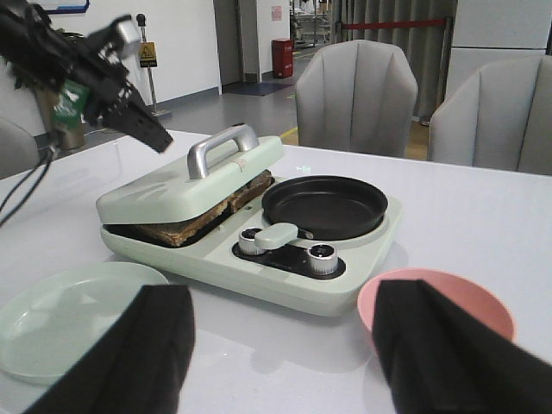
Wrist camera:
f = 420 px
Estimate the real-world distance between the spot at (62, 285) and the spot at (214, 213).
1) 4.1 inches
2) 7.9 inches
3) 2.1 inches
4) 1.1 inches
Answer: 2
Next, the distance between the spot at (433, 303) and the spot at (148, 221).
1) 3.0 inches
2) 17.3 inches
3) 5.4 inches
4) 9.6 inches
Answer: 2
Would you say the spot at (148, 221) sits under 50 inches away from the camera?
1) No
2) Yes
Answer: 2
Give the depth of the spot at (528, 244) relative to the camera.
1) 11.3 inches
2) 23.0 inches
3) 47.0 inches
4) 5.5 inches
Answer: 2
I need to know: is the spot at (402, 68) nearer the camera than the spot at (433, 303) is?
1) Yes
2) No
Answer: 2
